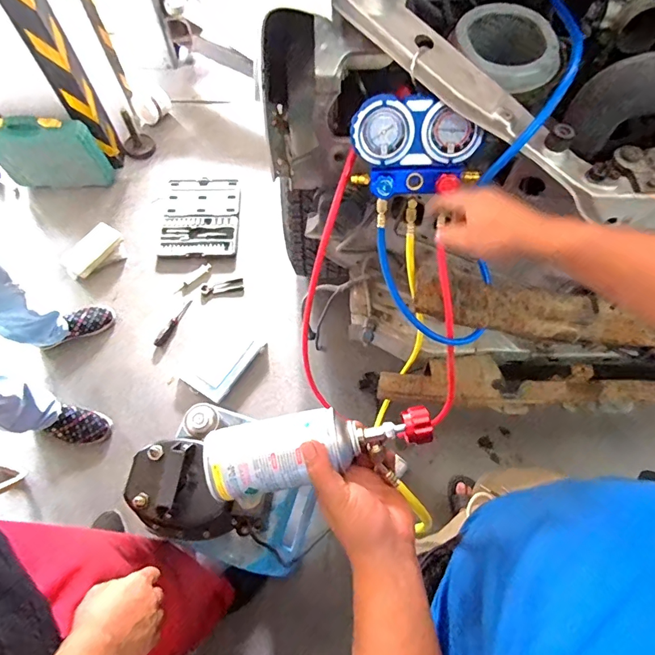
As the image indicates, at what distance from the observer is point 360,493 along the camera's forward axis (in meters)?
0.36

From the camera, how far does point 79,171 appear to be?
69.46 inches

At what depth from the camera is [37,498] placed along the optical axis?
4.196ft

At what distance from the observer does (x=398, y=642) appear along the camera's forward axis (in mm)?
331

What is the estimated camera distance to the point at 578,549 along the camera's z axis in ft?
1.00

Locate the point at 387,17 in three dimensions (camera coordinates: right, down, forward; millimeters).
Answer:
(75, -385, 536)

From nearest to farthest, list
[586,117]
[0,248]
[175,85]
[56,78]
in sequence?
[586,117] → [56,78] → [0,248] → [175,85]

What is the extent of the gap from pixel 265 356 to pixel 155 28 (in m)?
1.75

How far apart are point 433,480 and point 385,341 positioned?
572mm

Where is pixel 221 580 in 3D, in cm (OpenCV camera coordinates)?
(-27.2, 65.0, 111.0)

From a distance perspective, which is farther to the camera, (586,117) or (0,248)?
(0,248)

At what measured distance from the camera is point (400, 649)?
329mm

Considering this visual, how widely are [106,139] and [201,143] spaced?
0.41 m

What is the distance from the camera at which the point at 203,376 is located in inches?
56.30

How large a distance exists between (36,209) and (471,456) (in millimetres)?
1938

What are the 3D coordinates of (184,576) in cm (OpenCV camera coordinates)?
(-29.3, 51.1, 88.4)

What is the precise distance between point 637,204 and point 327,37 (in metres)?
0.47

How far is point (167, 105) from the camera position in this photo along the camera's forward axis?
2043 mm

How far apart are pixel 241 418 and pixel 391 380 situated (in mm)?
340

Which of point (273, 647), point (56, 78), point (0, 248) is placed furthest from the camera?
point (0, 248)

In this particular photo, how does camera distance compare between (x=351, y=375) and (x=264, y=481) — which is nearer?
(x=264, y=481)

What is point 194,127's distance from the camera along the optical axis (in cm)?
206.0

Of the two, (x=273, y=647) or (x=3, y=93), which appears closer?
(x=273, y=647)
